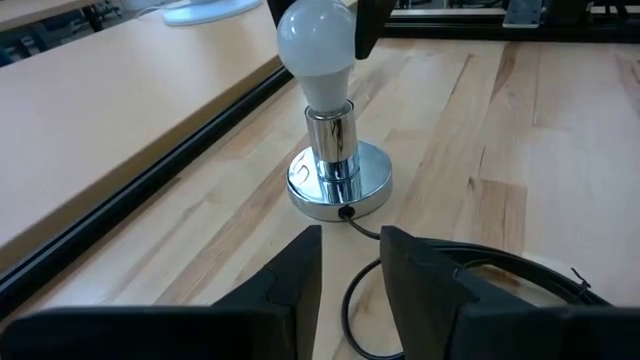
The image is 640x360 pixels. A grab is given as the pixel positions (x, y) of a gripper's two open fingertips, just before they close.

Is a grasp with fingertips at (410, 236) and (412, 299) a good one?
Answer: No

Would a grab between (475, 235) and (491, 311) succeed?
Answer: Yes

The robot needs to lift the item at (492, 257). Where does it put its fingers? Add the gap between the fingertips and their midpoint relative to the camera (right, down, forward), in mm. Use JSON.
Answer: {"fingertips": [[503, 240], [522, 319]], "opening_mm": 59, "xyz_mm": [123, 61, 209]}

